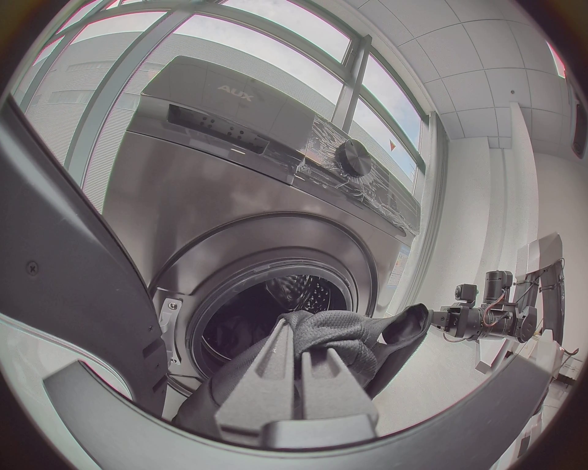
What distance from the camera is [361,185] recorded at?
23.0cm

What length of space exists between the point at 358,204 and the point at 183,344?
1.127 feet

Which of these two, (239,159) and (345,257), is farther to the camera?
(345,257)

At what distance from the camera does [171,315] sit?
16.2cm

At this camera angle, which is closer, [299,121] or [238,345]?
[299,121]

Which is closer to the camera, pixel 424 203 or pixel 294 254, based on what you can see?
pixel 294 254

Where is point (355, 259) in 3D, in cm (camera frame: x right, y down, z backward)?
(11.3, 4.5, -27.7)

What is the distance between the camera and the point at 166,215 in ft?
0.469

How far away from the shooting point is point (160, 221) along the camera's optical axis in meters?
0.141

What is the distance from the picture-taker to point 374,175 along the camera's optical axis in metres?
0.247

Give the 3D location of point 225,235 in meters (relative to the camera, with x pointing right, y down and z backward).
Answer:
(-0.080, 0.001, -0.177)

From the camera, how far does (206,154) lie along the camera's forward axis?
14.6 centimetres

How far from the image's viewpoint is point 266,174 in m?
0.177

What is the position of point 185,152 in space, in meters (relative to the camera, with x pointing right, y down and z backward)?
(-0.114, -0.086, -0.136)

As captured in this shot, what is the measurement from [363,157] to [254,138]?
16.3 centimetres

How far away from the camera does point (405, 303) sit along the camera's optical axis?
5.296 ft

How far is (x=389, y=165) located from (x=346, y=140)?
157.9 centimetres

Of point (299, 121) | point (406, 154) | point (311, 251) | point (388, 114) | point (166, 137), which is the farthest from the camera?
point (406, 154)

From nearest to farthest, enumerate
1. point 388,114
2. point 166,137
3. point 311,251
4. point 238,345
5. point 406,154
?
point 166,137
point 311,251
point 238,345
point 388,114
point 406,154

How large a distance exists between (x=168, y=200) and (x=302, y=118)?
18.8 cm

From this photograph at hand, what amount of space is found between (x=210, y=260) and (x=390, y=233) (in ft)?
1.058

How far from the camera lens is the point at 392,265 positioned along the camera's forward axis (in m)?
0.328

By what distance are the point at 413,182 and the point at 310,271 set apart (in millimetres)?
2235
